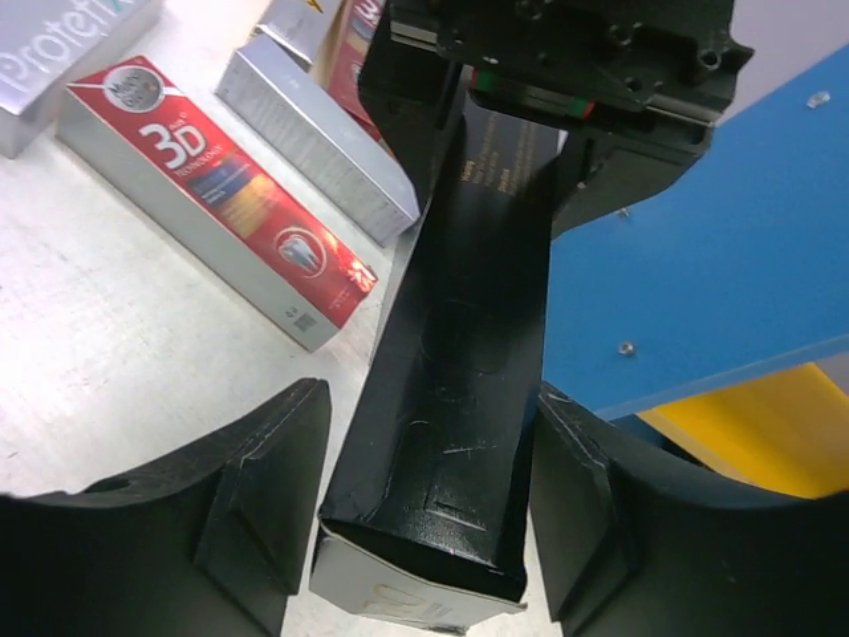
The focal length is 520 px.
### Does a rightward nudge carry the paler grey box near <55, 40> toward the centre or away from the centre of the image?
toward the centre

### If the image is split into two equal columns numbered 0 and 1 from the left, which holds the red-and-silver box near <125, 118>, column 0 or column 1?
column 0

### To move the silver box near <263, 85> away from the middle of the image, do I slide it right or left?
left

